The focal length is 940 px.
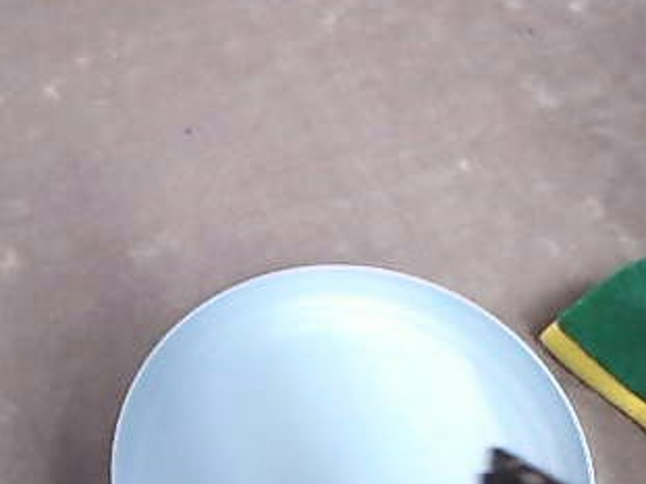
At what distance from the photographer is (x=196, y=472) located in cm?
41.1

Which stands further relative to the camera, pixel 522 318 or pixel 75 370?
pixel 522 318

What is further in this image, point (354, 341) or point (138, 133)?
point (138, 133)

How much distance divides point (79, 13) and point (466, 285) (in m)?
0.31

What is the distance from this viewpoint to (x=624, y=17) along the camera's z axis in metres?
0.64

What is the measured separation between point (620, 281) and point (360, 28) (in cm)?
25.3

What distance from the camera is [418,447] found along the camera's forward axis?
0.43 m

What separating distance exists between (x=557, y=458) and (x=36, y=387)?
0.789 ft

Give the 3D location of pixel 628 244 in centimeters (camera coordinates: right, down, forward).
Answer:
(15.9, 0.2, 52.1)

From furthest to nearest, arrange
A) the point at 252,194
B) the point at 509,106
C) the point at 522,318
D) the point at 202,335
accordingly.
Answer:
1. the point at 509,106
2. the point at 252,194
3. the point at 522,318
4. the point at 202,335

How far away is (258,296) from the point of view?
0.46 meters

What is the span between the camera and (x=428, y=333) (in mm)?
459

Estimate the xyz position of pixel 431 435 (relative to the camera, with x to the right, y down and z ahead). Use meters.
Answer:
(0.049, 0.088, 0.432)

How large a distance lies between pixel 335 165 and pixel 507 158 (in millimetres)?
98

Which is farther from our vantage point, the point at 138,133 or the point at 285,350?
the point at 138,133

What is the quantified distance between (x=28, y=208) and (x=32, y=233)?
1.8cm

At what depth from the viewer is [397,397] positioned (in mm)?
443

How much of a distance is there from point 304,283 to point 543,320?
0.400 ft

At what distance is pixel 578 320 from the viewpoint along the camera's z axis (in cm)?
44.8

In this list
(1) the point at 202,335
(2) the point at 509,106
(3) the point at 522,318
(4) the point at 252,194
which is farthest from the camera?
(2) the point at 509,106

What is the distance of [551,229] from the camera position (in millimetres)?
524

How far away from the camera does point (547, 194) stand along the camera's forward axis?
0.54 m

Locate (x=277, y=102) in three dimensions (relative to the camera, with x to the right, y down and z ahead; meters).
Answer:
(-0.028, -0.084, 0.572)
